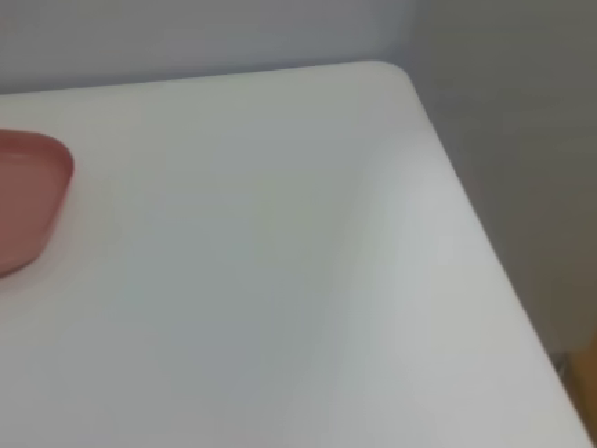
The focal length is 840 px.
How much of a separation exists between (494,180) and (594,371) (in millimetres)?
541

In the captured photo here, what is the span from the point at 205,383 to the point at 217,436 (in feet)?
0.117

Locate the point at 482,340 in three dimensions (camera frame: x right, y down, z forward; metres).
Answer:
(0.111, 0.070, 0.513)

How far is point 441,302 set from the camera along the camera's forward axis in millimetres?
535

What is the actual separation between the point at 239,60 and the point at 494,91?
259 millimetres

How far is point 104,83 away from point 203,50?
8.7 centimetres

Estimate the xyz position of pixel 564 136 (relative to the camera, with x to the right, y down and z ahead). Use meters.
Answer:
(0.272, -0.090, 0.888)

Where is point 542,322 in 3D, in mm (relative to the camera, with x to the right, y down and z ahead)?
(333, 136, 1174)

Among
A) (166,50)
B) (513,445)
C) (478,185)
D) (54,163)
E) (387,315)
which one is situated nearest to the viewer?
(513,445)

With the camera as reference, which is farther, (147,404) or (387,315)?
(387,315)

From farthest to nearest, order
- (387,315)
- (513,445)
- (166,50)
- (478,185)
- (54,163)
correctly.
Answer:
(478,185) → (166,50) → (54,163) → (387,315) → (513,445)

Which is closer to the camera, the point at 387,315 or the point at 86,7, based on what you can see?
the point at 387,315

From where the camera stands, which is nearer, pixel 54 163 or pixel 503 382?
pixel 503 382

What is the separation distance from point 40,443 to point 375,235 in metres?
0.255

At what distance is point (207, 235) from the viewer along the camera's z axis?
22.39 inches

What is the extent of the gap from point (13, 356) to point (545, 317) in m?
0.847

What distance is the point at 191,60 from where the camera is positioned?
69.5 cm

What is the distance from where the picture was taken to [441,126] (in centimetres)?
83.8

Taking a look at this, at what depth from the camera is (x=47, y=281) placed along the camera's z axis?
1.745 ft

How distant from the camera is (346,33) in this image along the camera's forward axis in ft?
2.318

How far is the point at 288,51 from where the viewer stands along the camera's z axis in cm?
70.8

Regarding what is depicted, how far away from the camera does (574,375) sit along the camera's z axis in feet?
4.305

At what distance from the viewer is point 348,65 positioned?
0.727 metres
